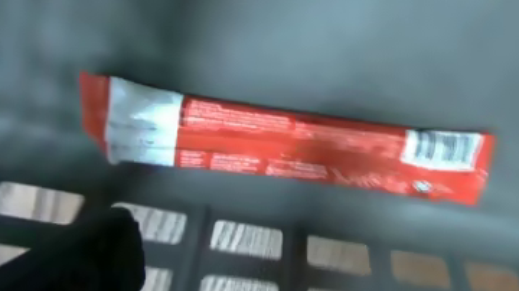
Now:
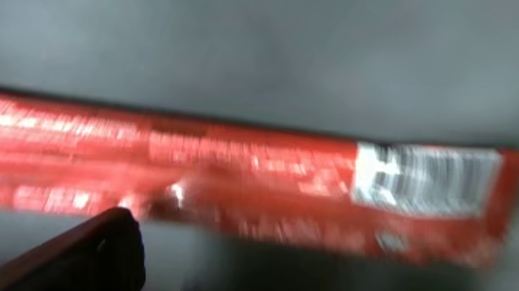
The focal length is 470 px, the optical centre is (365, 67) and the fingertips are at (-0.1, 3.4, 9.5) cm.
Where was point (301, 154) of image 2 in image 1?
[376, 135]
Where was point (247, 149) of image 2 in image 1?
[347, 132]
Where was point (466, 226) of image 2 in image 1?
[463, 175]
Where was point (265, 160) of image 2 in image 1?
[356, 139]
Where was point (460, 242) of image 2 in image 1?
[460, 185]
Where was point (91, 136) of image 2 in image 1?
[261, 125]
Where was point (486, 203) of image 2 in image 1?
[474, 162]
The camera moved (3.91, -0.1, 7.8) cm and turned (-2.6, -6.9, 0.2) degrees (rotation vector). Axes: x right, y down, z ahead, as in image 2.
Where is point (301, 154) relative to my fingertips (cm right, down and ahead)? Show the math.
In image 1: (376, 135)
Lens distortion: small
Corrected for the turn = (376, 135) rotated by (2.6, 6.9, -0.2) degrees = (433, 114)
Shift in x = 433 − 301 = 132 px
Pixels from centre = 433 − 365 = 68 px
Depth = (focal length × move right − pixels from centre × move ahead) ÷ shift = (470 × 3.91 − 68 × 7.8) ÷ 132 = (1837.7 − 530.4) ÷ 132 = 1307.3 ÷ 132 = 9.9 cm
Right of the camera = (x − centre x) × depth ÷ focal length = (301 − 365) × 9.9 ÷ 470 = -1.3 cm
Down from the camera = (y − centre y) × depth ÷ focal length = (154 − 67) × 9.9 ÷ 470 = 1.8 cm
Offset = (right, down, depth) − fingertips = (-1.3, 1.8, 9.9) − (-0.1, 3.4, 9.5) = (-1.2, -1.6, 0.4) cm
Between the fingers? maybe
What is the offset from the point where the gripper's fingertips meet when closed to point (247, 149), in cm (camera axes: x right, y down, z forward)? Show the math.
In image 1: (347, 132)
Lens distortion: small
Corrected for the turn = (347, 132) rotated by (2.6, 6.9, -0.2) degrees = (404, 110)
Shift in x = 404 − 247 = 157 px
Pixels from centre = 404 − 365 = 39 px
Depth = (focal length × move right − pixels from centre × move ahead) ÷ shift = (470 × 3.91 − 39 × 7.8) ÷ 157 = (1837.7 − 304.2) ÷ 157 = 1533.5 ÷ 157 = 9.8 cm
Right of the camera = (x − centre x) × depth ÷ focal length = (247 − 365) × 9.8 ÷ 470 = -2.5 cm
Down from the camera = (y − centre y) × depth ÷ focal length = (149 − 67) × 9.8 ÷ 470 = 1.7 cm
Offset = (right, down, depth) − fingertips = (-2.5, 1.7, 9.8) − (-0.1, 3.4, 9.5) = (-2.4, -1.7, 0.3) cm
Between the fingers? maybe
